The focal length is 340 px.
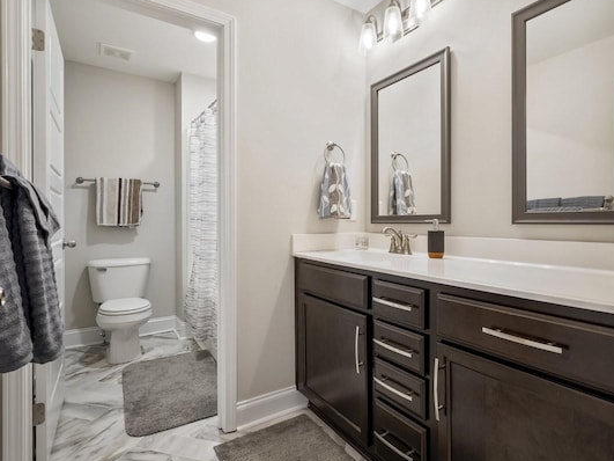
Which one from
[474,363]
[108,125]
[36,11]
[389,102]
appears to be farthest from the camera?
[108,125]

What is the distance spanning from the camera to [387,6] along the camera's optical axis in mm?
2027

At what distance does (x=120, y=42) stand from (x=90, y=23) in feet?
0.78

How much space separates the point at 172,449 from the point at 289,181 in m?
1.42

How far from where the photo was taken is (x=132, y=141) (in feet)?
10.5

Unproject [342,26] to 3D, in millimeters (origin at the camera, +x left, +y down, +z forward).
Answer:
(-227, -1272, 2137)

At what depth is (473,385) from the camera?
1.00 m

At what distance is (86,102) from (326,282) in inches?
109

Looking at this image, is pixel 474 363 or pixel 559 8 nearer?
pixel 474 363

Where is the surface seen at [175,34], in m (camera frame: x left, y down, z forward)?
(0.93, -1.40, 2.51)

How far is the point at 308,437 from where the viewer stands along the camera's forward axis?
1682 millimetres

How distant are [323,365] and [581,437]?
111 cm

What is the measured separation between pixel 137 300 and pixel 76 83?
74.9 inches

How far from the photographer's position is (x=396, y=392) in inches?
49.9

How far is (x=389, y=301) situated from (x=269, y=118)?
1.17 meters

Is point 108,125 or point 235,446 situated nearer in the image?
point 235,446

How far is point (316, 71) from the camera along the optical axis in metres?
2.03

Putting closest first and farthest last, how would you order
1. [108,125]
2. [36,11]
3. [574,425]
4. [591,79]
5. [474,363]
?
[574,425], [474,363], [591,79], [36,11], [108,125]

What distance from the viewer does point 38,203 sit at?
1.13 m

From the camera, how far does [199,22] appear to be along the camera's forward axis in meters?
1.71

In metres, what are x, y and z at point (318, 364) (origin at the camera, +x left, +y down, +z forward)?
(-0.06, 0.68, 1.75)

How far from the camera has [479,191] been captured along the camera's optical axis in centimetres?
157

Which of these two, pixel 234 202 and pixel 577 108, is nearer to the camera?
pixel 577 108
